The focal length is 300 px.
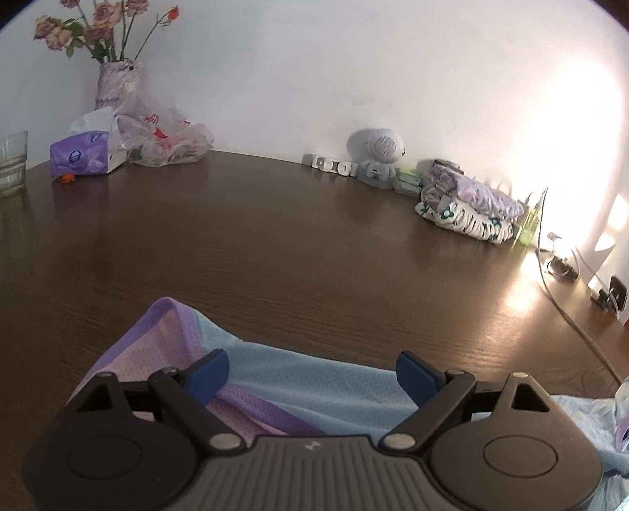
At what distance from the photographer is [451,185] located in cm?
45.2

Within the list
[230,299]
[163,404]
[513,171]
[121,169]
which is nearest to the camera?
[163,404]

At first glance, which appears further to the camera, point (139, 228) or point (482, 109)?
point (482, 109)

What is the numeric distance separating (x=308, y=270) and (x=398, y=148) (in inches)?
17.54

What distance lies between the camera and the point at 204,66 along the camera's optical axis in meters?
0.579

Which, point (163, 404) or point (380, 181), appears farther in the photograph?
point (380, 181)

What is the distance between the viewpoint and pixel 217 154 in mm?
638

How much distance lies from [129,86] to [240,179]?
44.0 cm

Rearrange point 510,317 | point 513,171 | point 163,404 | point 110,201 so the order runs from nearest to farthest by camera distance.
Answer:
point 163,404 < point 510,317 < point 110,201 < point 513,171

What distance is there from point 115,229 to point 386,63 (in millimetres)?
629

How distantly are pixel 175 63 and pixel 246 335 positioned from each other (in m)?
0.730

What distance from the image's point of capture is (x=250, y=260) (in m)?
0.266

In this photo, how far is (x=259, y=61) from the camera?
0.577 m

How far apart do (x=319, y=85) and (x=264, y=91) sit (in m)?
0.128

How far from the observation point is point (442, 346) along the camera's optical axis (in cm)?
21.2

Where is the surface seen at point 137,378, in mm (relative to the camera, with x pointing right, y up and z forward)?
(-100, -67, 135)

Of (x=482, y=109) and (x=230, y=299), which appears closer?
(x=230, y=299)

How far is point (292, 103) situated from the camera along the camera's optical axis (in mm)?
627

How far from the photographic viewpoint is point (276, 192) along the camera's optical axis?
45.1 centimetres

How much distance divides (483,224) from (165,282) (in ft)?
1.600

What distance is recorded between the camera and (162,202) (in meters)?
0.348

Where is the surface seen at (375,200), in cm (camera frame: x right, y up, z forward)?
(11.1, 10.2, 52.9)

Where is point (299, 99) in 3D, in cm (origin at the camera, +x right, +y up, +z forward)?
(-3.3, 36.5, 62.1)
